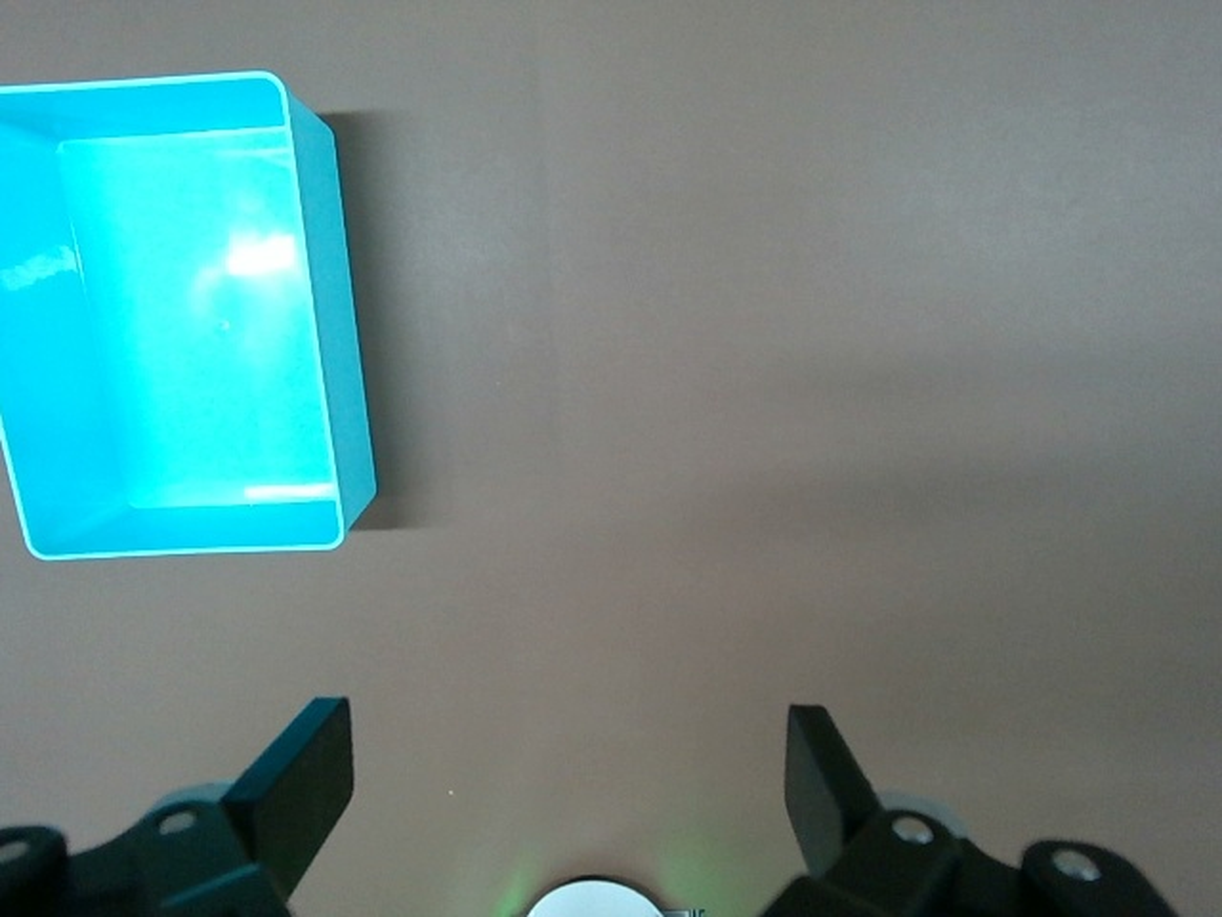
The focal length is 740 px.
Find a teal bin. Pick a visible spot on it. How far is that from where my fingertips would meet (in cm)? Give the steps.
Where the fingertips would meet: pixel (570, 746), depth ≈ 16.4 cm
Teal bin: pixel (184, 390), depth ≈ 61.2 cm
Ahead = object depth - fingertip depth = 61.2 - 16.4 = 44.8 cm
Right of the fingertips ≈ -35.0 cm
Down from the fingertips ≈ -12.6 cm
Straight-line distance = sqrt(ahead^2 + right^2 + down^2) = sqrt(44.8^2 + (-35.0)^2 + (-12.6)^2) = 58.2 cm
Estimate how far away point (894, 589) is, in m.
0.64
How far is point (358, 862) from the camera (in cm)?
71.3
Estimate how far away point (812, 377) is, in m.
0.60
